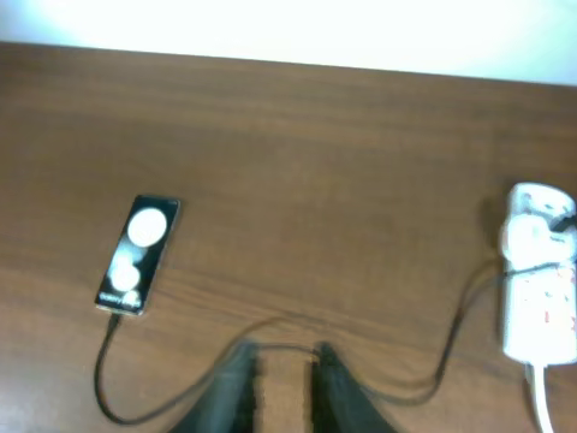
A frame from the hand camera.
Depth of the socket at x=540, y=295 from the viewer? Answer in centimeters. 42.2
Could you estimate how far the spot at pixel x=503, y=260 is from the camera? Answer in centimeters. 47.0
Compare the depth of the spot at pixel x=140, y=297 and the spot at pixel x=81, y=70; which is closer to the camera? spot at pixel x=140, y=297
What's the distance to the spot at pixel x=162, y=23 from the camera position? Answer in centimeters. 64.5
